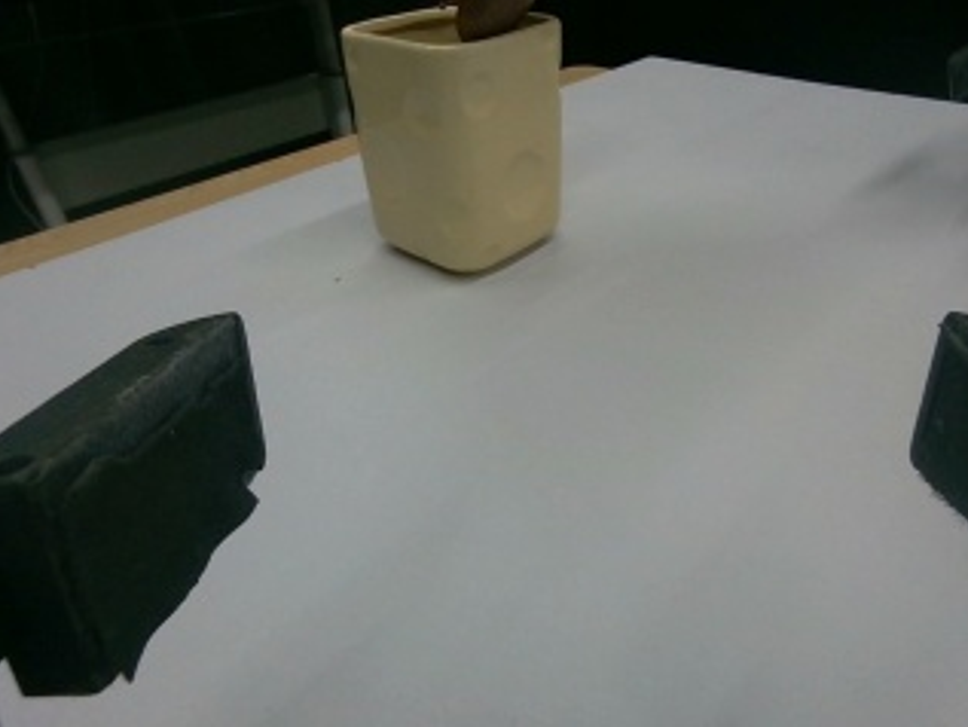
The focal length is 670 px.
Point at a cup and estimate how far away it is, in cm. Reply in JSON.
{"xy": [456, 138], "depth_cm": 28.9}
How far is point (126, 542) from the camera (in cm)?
6.3
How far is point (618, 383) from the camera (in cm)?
26.9
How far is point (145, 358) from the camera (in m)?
0.073
